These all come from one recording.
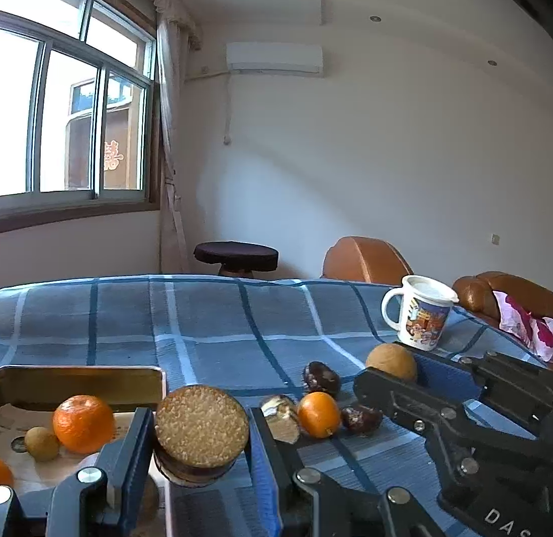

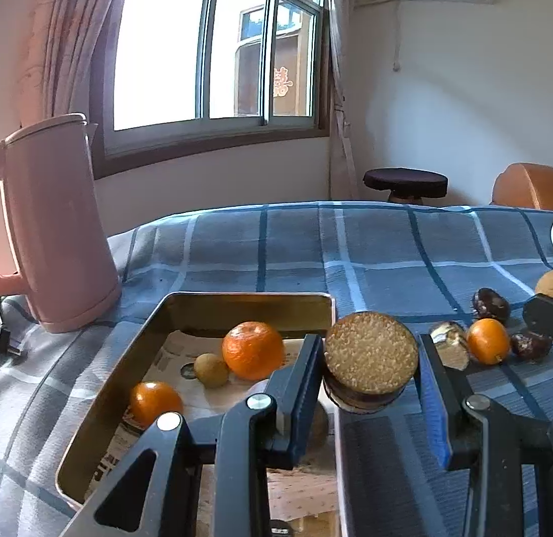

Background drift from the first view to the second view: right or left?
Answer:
right
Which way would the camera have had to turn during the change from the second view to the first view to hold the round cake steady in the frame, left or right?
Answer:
left
